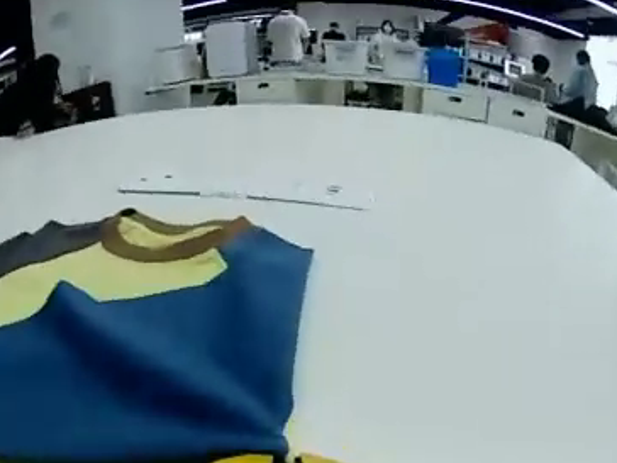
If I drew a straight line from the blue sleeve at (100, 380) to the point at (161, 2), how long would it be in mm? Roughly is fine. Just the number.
3373

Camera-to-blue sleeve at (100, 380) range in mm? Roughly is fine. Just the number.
139

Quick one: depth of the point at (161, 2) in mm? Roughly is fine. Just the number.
2490

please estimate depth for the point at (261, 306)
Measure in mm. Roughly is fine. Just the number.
193

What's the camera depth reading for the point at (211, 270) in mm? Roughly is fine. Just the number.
229

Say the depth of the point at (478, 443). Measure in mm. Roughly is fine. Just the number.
122

